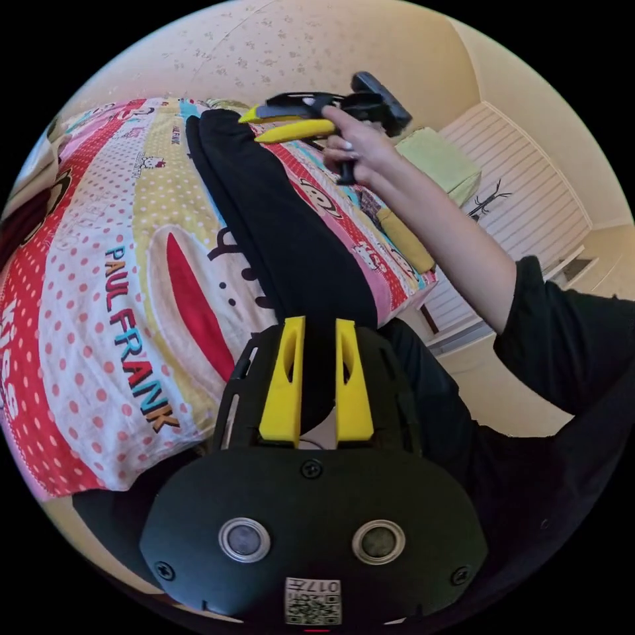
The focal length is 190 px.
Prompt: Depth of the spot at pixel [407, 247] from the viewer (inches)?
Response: 33.9 inches

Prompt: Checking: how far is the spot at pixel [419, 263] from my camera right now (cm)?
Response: 86.7 centimetres

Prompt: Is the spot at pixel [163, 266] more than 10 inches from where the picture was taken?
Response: No

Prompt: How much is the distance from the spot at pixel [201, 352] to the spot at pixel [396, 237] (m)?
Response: 0.984 metres

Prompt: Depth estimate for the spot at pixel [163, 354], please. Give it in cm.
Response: 12.7 centimetres

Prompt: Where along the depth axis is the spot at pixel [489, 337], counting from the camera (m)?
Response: 1.383 metres

